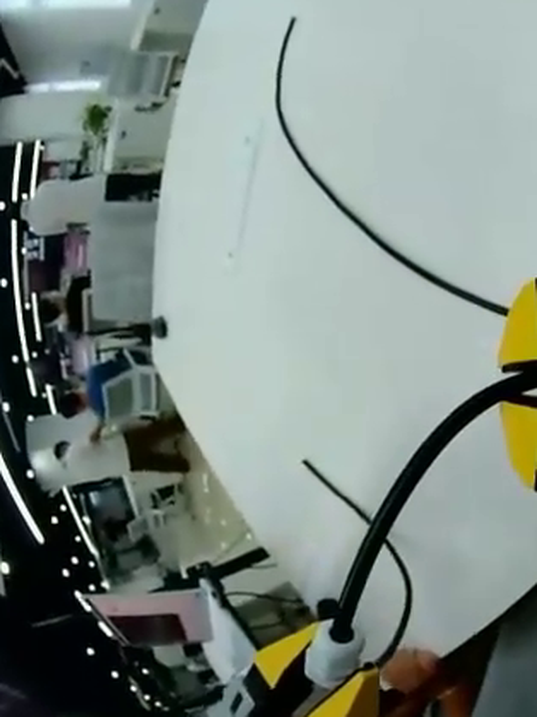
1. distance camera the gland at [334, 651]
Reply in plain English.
Roughly 3.7 in.
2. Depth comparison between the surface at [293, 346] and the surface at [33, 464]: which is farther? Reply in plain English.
The surface at [33, 464] is further away.
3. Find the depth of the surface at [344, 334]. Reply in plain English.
Somewhere near 15.0 in.
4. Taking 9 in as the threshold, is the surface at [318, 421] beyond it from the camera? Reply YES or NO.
YES
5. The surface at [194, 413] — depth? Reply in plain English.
Estimated at 36.1 in.
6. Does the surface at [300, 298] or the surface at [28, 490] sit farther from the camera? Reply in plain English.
It would be the surface at [28, 490].
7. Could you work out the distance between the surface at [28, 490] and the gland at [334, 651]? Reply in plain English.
Best guess: 249.1 in.
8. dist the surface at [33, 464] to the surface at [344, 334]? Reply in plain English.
Straight line: 233.3 in.
